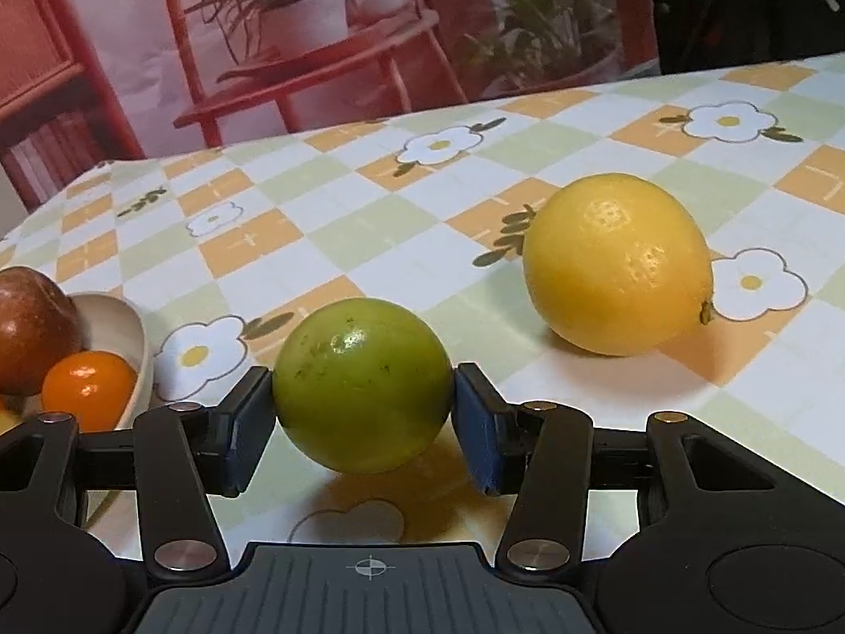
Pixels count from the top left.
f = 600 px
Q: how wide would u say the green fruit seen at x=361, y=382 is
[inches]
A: About 1.6 in across.
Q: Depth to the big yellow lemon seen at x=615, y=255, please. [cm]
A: The big yellow lemon seen at x=615, y=255 sits about 15.7 cm away.
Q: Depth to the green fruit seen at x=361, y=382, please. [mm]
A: I'd say 128 mm.
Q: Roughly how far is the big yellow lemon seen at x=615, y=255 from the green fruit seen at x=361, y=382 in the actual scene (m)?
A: Best guess: 0.081 m.
